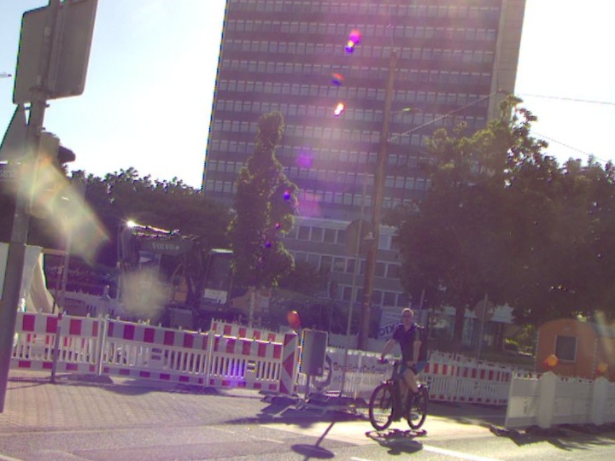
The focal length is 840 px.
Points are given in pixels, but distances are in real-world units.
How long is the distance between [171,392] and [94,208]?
40521 mm

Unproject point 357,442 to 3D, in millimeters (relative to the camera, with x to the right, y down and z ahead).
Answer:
(639, 2671, 10899)

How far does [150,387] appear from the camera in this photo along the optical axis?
1374 cm

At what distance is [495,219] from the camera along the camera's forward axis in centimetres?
2968

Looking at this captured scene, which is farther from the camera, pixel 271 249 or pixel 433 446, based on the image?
pixel 271 249

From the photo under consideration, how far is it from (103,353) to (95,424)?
661 centimetres

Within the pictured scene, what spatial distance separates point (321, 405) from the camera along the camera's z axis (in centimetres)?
1369

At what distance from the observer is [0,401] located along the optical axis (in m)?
9.09

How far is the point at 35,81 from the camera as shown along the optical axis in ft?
33.4

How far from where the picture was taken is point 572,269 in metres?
38.7

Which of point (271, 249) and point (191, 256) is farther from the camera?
point (191, 256)

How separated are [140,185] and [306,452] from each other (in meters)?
45.7

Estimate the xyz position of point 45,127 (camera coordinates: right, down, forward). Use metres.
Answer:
(-2.97, -1.12, 9.47)

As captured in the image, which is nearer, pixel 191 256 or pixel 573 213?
pixel 191 256

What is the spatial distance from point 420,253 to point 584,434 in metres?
13.7

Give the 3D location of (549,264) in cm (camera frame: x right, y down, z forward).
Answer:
(1070, 150, 3853)

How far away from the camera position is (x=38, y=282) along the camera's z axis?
1954cm

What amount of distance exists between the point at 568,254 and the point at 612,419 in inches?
678

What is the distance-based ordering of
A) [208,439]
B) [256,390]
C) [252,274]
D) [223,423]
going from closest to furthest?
[208,439] → [223,423] → [256,390] → [252,274]

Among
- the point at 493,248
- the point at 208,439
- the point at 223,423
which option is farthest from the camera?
the point at 493,248

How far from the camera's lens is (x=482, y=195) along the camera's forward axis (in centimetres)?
2949

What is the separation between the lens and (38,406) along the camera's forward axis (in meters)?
9.80

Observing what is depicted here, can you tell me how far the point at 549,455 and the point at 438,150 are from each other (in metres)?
19.6
